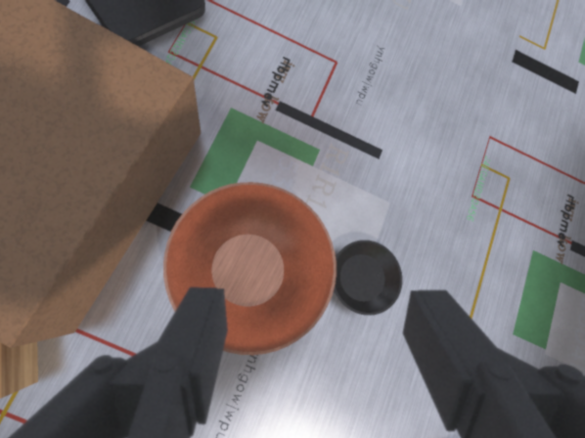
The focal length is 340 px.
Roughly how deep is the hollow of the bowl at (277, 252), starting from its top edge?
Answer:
3.5 centimeters
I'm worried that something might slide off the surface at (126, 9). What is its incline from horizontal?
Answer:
0 deg
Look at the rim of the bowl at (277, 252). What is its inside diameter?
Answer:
9.5 centimeters
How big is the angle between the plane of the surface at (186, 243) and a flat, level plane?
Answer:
58 deg
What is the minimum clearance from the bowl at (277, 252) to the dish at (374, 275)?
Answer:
1.6 centimeters
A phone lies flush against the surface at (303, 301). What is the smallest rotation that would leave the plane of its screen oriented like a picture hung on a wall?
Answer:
36 deg
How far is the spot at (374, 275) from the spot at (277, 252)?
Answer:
7.1 centimeters
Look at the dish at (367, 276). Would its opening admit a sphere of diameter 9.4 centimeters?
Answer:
no
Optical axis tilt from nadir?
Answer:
18 deg
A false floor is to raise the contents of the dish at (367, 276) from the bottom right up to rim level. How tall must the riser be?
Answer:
0.8 centimeters
